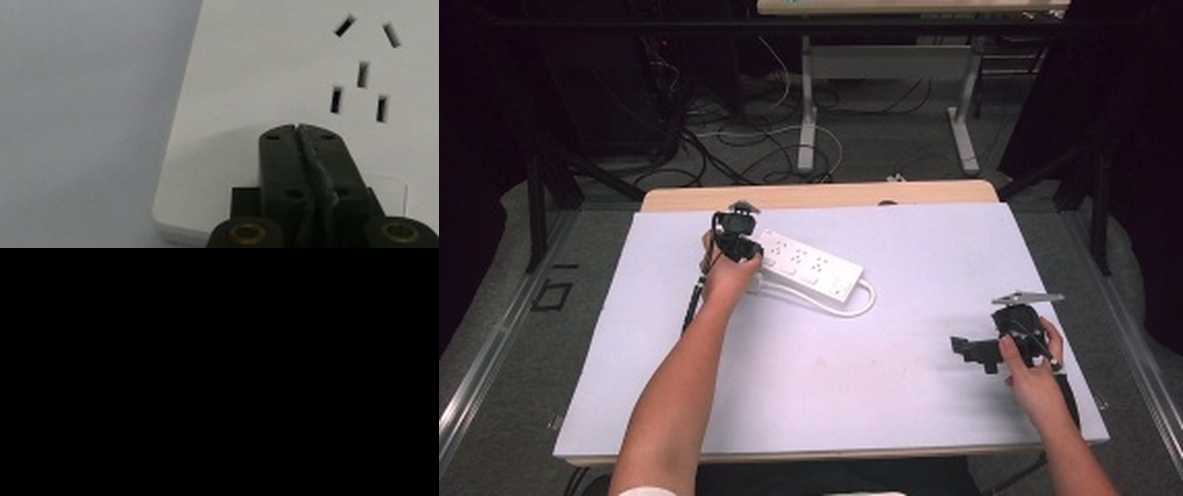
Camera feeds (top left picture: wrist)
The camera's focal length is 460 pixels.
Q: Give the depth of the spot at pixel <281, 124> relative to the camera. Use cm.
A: 12.0 centimetres
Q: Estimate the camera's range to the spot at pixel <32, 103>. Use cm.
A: 15.0 centimetres
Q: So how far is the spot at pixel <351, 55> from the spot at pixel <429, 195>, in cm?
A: 4.4 centimetres
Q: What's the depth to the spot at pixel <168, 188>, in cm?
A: 11.5 centimetres
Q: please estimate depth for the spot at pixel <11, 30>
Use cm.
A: 16.0 centimetres
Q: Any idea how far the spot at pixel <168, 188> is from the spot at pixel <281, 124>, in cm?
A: 3.4 centimetres
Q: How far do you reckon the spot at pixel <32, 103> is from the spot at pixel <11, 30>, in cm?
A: 2.8 centimetres
